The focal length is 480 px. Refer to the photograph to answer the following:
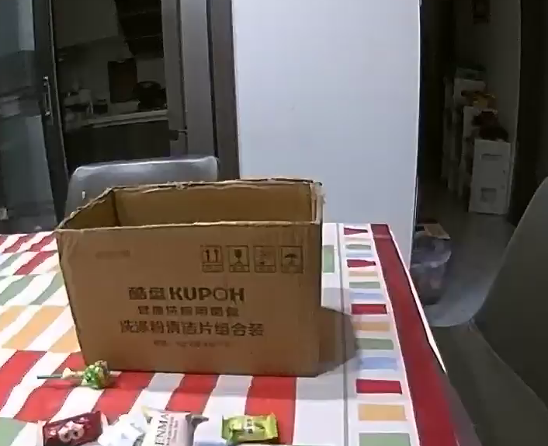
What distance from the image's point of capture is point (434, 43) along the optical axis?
4.268 m

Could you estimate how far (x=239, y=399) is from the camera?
15.24 inches

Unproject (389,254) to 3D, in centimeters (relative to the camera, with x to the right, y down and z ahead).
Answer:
(17.2, 4.3, 70.2)

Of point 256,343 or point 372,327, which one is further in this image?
point 372,327

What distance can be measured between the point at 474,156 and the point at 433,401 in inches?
133.22

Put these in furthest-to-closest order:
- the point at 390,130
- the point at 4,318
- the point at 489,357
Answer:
the point at 390,130 > the point at 489,357 > the point at 4,318

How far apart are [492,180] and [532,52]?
1056 millimetres

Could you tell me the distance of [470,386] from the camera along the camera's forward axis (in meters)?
0.758

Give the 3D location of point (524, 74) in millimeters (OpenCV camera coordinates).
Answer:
(1776, -1171, 3047)

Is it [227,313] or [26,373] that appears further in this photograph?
[26,373]

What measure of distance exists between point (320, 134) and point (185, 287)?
1.230 m

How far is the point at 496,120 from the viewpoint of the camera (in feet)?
11.500

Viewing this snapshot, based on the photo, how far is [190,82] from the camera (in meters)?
1.739

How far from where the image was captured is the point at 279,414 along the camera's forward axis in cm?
36.6

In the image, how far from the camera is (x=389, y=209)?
1.603 metres

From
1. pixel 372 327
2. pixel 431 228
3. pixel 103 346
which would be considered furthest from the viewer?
pixel 431 228

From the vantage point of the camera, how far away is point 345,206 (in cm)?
161.6

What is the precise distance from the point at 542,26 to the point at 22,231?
3356mm

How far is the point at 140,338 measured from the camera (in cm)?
41.3

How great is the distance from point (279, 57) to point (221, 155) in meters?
0.384

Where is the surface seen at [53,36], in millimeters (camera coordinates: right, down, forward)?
(-833, -774, 1636)

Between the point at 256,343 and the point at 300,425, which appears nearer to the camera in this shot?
the point at 300,425

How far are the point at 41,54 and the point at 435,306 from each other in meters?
1.984
